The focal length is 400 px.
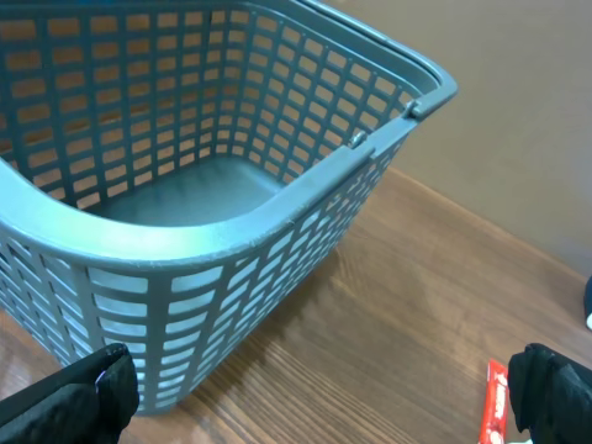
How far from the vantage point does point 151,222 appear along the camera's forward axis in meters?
0.509

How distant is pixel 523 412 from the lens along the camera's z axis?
0.090 metres

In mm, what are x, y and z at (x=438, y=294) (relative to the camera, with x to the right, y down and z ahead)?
(211, 107, 575)

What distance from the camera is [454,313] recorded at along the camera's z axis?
0.553 meters

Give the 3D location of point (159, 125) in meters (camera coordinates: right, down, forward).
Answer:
(-0.174, -0.125, 0.531)

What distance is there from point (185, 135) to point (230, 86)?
9.3 cm

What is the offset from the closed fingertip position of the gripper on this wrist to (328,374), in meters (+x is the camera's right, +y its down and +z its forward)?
(0.029, 0.132, 0.340)

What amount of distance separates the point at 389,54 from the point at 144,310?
377 millimetres

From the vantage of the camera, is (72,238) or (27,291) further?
(27,291)

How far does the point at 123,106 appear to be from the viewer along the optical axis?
0.454 m

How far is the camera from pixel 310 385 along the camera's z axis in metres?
0.420

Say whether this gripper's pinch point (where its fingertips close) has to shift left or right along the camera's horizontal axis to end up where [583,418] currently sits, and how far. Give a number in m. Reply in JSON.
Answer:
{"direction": "right", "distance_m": 0.046}

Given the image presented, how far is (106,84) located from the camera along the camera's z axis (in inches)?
16.60

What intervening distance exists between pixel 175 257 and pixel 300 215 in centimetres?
6.2

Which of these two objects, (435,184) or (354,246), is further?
(435,184)

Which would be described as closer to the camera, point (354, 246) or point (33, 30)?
point (33, 30)

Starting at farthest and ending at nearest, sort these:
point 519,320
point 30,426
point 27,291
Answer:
point 519,320 → point 27,291 → point 30,426

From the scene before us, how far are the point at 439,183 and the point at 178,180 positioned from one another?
50.2 centimetres

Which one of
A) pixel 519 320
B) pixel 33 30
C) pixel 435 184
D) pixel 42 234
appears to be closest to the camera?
pixel 42 234

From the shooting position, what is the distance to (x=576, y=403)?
0.071 m

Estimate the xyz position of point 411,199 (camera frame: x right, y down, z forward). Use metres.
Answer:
(0.220, -0.043, 0.747)

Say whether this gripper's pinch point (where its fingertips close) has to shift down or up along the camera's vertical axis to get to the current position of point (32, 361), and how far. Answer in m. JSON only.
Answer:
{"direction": "down", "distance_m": 0.092}

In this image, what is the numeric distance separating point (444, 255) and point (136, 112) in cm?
49.5

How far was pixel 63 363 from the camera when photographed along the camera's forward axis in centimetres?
35.2

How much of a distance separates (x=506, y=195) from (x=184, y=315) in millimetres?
701

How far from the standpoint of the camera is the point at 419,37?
2.232ft

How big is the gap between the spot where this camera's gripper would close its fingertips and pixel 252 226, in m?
0.080
